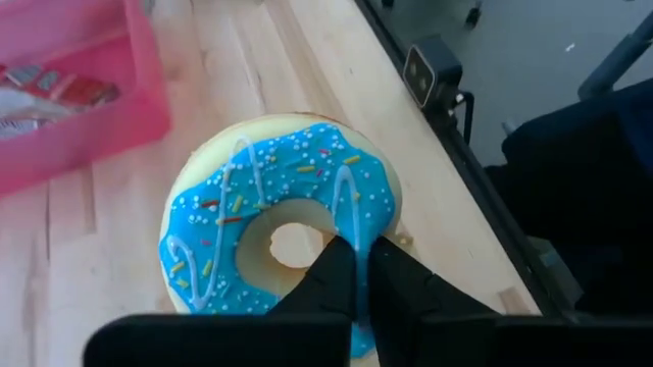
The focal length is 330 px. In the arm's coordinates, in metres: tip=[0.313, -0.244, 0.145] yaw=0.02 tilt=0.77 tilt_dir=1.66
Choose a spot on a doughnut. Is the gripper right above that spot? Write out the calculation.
Doughnut: pixel (289, 168)
Spot straight below the gripper: (359, 244)
Offset right in the image ≈ -0.020 m
Offset up in the image ≈ 0.016 m
Image right, in the arm's axes = (cos(yaw), sin(yaw)) = (cos(0.02), sin(0.02)) = (1.000, 0.020)
Image up, in the arm's axes = (-sin(yaw), cos(yaw)) = (-0.020, 1.000)
Move = offset right × image right + offset up × image up = -0.020 × (1.000, 0.020) + 0.016 × (-0.020, 1.000) = (-0.020, 0.016) m
Goal = tip + move = (0.313, -0.244) + (-0.020, 0.016) = (0.293, -0.228) m
Distance to move = √((-0.020)² + 0.016²) = 0.026 m
Lined up (within 0.02 m)? 0.026 ≥ 0.02, so no
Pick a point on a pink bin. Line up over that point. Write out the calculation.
Pink bin: pixel (87, 37)
Spot straight below the gripper: (359, 244)
Offset right in the image ≈ -0.302 m
Offset up in the image ≈ 0.288 m
Image right, in the arm's axes = (cos(yaw), sin(yaw)) = (cos(0.02), sin(0.02)) = (1.000, 0.020)
Image up, in the arm's axes = (-sin(yaw), cos(yaw)) = (-0.020, 1.000)
Move = offset right × image right + offset up × image up = -0.302 × (1.000, 0.020) + 0.288 × (-0.020, 1.000) = (-0.308, 0.282) m
Goal = tip + move = (0.313, -0.244) + (-0.308, 0.282) = (0.005, 0.038) m
Distance to move = √((-0.308)² + 0.282²) = 0.418 m
Lined up to begin with (within 0.02 m)? 0.418 ≥ 0.02, so no
